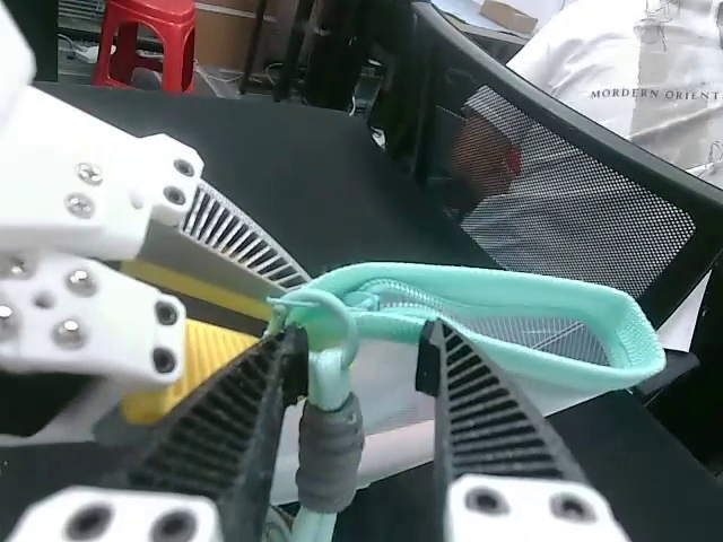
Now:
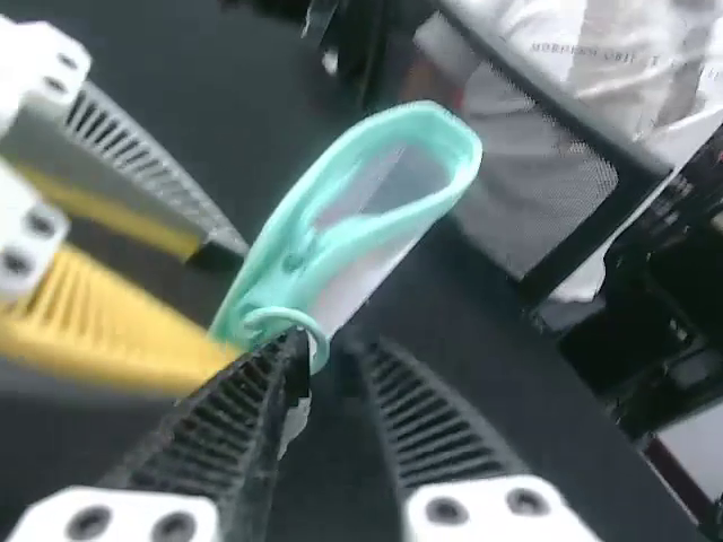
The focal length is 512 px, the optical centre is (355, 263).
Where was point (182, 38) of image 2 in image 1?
[252, 135]
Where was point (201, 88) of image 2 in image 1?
[271, 177]
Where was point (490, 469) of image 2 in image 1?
on the gripper
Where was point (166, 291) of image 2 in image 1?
hidden
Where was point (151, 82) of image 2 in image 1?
[227, 177]
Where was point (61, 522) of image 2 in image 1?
on the gripper
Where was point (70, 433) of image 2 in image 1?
hidden
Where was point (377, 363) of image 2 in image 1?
on the gripper
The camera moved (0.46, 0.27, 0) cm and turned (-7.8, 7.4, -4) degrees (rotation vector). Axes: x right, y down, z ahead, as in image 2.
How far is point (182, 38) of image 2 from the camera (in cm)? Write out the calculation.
Match in image 1: (252, 135)
Lens distortion: small
With the camera's turn undone = (252, 135) rotated by (7.8, -7.4, 4) degrees = (187, 42)
Parallax in x = 187 - 182 = 5 px, too small to triangulate
Estimated depth ≈ 56.8 cm
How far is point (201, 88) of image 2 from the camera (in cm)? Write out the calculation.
Match in image 1: (271, 177)
Lens distortion: small
With the camera's turn undone = (271, 177) rotated by (7.8, -7.4, 4) degrees = (206, 91)
Parallax in x = 206 - 201 = 5 px, too small to triangulate
Estimated depth ≈ 52.0 cm
